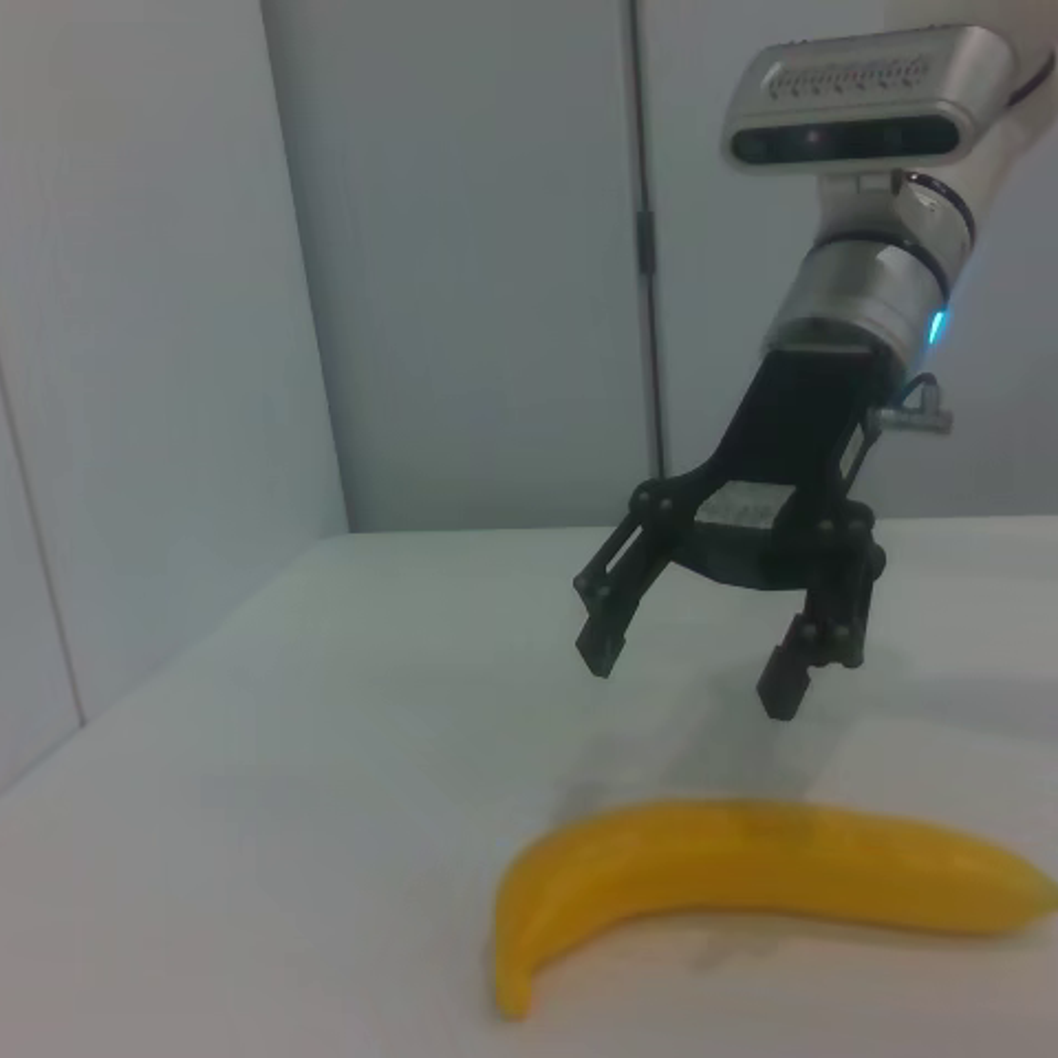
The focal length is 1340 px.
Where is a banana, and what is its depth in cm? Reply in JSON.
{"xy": [752, 880], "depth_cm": 47.6}
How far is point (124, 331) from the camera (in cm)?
76.6
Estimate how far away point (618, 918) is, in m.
0.484
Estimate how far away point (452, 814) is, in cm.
58.1
